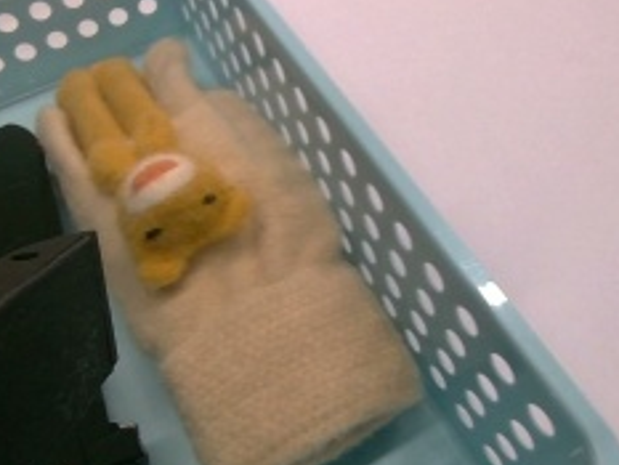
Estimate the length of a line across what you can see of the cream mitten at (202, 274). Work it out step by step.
Real span ≈ 7.4 cm
Opposite edges: (128, 316), (326, 206)
Span in pixels = √((326 - 128)² + (316 - 206)²) = 227 px
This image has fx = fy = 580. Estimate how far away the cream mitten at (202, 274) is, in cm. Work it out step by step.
Distance from the camera = focal length · real span / span in pixels = 580 · 7.4 / 227 = 18.9 cm
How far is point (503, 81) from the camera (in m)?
0.28
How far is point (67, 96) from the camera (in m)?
0.24
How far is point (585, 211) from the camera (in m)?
0.25
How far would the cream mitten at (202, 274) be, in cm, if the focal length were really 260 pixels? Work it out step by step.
Distance from the camera = focal length · real span / span in pixels = 260 · 7.4 / 227 = 8.5 cm
